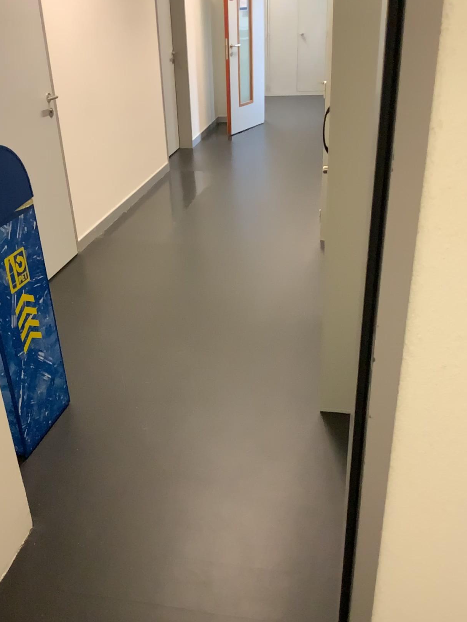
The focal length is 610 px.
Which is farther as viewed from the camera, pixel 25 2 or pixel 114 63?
pixel 114 63

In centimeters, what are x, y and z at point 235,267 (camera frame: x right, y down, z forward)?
(1, -27, 382)

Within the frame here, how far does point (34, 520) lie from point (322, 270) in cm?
149

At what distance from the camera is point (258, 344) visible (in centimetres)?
294

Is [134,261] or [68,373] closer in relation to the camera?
[68,373]

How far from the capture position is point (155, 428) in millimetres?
2388

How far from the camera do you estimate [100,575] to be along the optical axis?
1.74 meters

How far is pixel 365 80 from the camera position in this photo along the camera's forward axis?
1.71 m

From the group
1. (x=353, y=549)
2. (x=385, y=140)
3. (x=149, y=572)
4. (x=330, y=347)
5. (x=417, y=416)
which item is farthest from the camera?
(x=330, y=347)

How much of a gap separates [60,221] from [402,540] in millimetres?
3287

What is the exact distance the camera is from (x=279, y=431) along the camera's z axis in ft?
7.65

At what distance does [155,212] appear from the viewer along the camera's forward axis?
16.1 ft

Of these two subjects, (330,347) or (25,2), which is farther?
(25,2)

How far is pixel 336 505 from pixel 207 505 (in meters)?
0.42

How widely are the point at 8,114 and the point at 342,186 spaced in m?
1.92

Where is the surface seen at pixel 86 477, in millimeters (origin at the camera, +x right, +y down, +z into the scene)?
(-521, 588, 2137)

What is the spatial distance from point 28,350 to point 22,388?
138mm

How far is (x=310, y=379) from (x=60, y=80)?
2614 mm

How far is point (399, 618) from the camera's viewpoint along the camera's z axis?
1027 millimetres

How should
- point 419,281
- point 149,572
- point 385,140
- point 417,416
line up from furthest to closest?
1. point 149,572
2. point 417,416
3. point 419,281
4. point 385,140

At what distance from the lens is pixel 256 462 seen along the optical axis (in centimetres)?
218

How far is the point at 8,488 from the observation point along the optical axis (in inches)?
69.5

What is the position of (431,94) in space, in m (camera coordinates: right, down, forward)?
(0.21, -0.23, 0.66)
